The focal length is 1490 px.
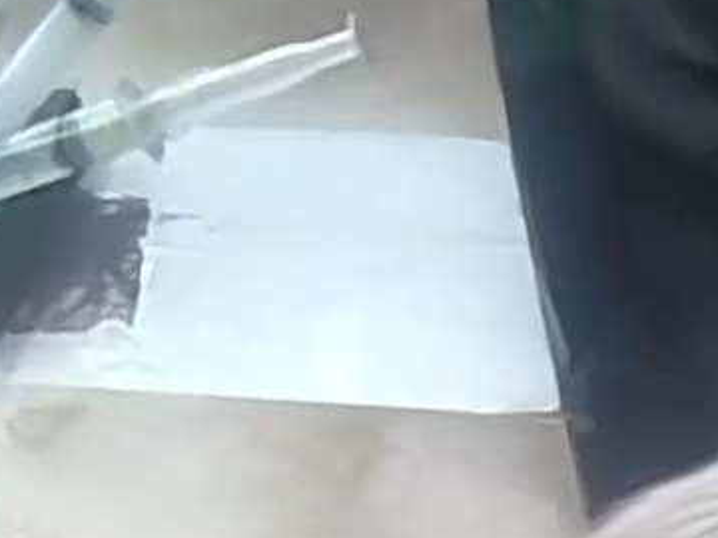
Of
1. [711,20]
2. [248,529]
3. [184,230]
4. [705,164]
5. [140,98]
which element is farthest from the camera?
[705,164]

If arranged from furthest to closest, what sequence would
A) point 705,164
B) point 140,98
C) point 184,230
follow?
point 705,164, point 184,230, point 140,98

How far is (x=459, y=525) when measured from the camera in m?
0.369

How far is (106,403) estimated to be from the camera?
1.361ft

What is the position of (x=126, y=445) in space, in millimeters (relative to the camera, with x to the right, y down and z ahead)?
(-63, 48, 399)

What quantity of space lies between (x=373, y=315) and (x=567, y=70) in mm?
514

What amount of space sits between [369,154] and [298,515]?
203 millimetres

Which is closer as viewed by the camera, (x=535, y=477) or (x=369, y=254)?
(x=535, y=477)

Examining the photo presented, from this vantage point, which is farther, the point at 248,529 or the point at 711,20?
the point at 711,20

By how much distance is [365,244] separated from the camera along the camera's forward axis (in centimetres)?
50.6

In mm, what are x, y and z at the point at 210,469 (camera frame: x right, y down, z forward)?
(-39, 53, 390)

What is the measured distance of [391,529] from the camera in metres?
0.366

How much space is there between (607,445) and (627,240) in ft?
0.417

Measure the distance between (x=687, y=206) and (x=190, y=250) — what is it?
1.625 ft

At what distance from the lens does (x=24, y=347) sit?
0.439 m

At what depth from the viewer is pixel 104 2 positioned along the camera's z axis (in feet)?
1.439

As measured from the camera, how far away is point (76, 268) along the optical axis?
1.556 feet

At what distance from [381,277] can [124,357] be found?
3.85 inches

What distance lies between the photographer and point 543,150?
0.946 m

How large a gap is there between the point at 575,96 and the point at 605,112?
0.83 inches

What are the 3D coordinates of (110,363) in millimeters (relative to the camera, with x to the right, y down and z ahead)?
(-73, 28, 436)

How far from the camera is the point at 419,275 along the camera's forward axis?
0.491 metres

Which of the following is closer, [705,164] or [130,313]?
[130,313]
